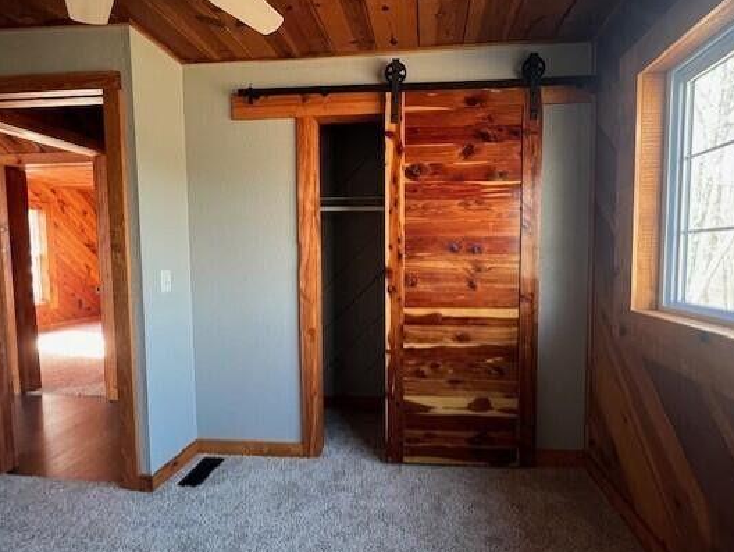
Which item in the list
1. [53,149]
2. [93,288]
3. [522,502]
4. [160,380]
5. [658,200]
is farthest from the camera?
[93,288]

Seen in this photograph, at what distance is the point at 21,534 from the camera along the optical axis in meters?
1.75

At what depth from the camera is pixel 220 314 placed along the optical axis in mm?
2354

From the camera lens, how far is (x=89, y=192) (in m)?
7.51

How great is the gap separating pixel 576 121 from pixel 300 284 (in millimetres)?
1773

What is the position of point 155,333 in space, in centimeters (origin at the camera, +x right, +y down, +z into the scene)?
(-110, 30, 207)

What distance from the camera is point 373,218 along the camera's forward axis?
3.01m

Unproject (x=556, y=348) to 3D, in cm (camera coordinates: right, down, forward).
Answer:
(107, 41, 203)

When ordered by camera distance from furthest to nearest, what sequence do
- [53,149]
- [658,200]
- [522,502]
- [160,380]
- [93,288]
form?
[93,288]
[53,149]
[160,380]
[522,502]
[658,200]

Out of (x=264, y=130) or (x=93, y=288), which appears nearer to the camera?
(x=264, y=130)

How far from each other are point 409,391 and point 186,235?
1596 millimetres

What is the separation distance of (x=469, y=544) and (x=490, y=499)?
335 millimetres

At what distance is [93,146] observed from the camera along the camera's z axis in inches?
130

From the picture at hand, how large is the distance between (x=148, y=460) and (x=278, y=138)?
1.86 metres

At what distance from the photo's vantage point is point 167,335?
2169mm

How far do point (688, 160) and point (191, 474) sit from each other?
111 inches

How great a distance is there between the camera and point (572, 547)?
1468mm

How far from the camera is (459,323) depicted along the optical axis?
6.79 feet

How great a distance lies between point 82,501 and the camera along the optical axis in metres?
1.97

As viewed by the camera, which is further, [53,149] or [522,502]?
[53,149]

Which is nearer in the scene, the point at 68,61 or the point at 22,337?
the point at 68,61

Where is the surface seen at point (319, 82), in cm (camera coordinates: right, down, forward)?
(-26, -111, 221)

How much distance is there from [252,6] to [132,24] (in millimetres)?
1021
